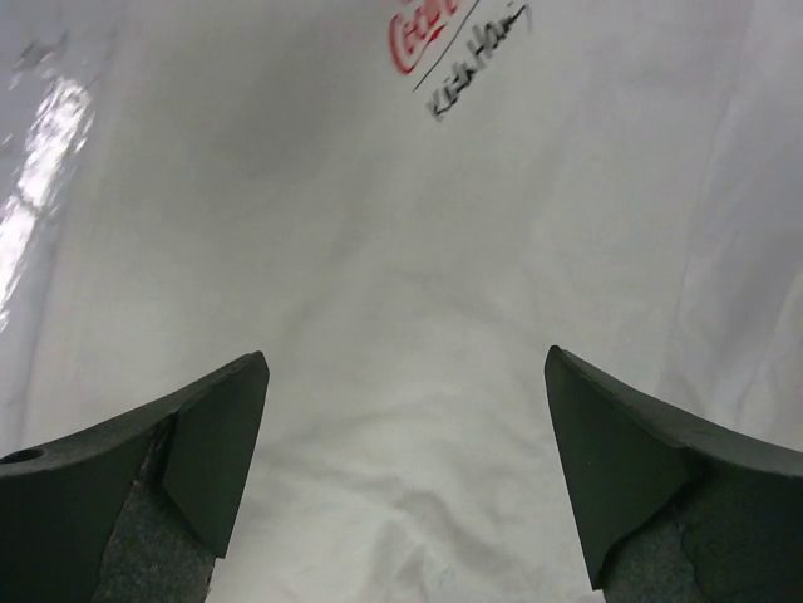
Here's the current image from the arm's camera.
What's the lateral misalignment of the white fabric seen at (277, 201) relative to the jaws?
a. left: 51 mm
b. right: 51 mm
a.
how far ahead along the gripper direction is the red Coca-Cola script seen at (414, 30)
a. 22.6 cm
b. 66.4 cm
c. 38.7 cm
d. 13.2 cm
d.
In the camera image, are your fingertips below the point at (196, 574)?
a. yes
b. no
b.
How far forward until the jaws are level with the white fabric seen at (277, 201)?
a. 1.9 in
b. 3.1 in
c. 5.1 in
b.
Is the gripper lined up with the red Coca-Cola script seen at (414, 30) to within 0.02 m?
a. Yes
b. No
b.
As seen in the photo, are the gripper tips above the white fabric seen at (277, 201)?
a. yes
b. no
b.
